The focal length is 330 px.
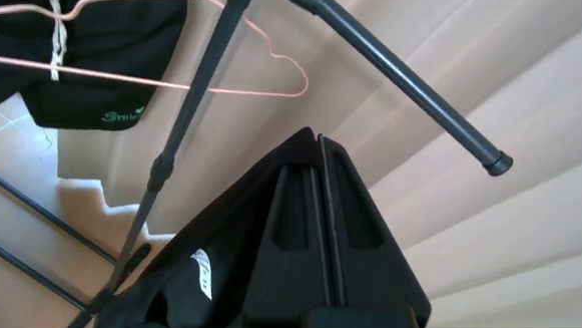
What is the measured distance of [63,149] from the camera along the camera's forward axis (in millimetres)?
1125

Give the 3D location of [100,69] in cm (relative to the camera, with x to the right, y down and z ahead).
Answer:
(-33.9, -16.8, 57.4)

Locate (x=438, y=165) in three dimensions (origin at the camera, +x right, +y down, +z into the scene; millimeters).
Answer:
(292, 2, 640)

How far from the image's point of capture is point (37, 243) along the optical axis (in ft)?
3.58

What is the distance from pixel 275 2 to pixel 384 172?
0.40 meters

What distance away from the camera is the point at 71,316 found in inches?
41.11

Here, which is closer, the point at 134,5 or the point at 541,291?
the point at 134,5

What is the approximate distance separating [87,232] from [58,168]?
0.27 meters

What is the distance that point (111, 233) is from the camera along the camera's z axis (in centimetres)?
122.9

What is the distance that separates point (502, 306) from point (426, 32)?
2.383ft

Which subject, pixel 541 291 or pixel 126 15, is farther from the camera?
pixel 541 291

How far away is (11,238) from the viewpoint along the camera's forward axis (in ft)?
3.48

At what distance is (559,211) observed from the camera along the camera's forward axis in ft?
1.93

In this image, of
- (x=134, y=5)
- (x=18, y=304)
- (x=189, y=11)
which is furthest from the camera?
(x=18, y=304)

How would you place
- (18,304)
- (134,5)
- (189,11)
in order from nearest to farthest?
(134,5), (189,11), (18,304)

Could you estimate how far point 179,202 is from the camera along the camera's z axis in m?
1.14

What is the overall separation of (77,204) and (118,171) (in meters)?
0.25

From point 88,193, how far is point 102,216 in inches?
4.32

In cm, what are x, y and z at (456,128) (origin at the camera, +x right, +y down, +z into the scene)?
(15.9, -3.4, 30.9)

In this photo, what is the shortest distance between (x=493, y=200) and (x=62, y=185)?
139.5cm

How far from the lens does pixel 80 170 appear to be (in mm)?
1206

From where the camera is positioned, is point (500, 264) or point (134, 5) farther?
point (500, 264)

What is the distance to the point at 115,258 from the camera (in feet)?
3.91
